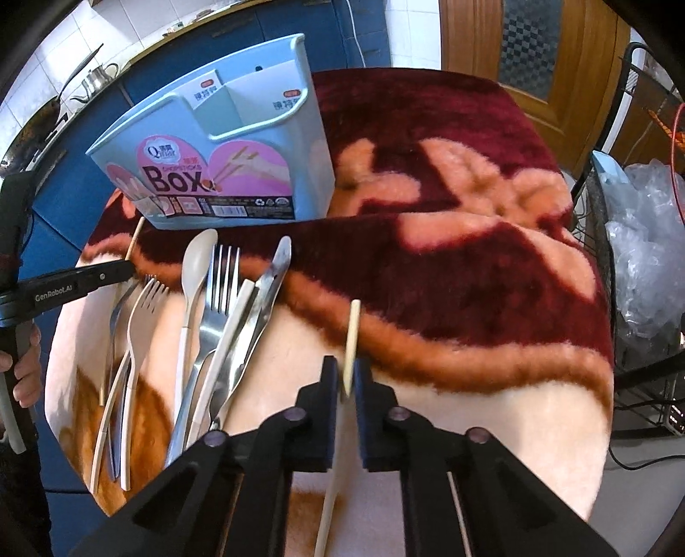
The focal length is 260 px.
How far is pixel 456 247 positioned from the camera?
0.140m

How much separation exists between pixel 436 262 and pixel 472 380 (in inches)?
2.62

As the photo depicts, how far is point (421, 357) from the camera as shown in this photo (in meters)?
0.120

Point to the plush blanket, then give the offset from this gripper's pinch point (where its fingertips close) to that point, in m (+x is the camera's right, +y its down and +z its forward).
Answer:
(471, 266), offset (0.070, -0.054, 0.004)

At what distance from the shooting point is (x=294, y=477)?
10.6 cm

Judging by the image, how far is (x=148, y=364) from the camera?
0.477 ft

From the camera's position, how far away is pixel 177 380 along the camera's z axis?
0.134m

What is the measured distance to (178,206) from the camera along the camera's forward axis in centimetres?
16.3

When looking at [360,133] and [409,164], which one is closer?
[409,164]

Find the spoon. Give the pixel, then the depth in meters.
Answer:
(195,274), 0.160 meters

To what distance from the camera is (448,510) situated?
3.9 cm

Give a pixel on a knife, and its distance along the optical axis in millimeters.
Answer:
(266,295), 142 millimeters

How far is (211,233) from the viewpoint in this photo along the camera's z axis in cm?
17.3

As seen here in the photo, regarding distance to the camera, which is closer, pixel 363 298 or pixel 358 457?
pixel 358 457

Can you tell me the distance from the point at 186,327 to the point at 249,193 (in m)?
0.095

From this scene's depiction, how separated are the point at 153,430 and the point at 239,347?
0.094m

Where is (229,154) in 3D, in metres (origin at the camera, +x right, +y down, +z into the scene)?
(-0.062, -0.078, 0.118)

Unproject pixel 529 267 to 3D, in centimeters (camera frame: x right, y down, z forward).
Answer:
(11.0, -1.8, 12.6)

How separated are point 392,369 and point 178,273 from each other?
0.163 metres

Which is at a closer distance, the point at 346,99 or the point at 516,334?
the point at 516,334
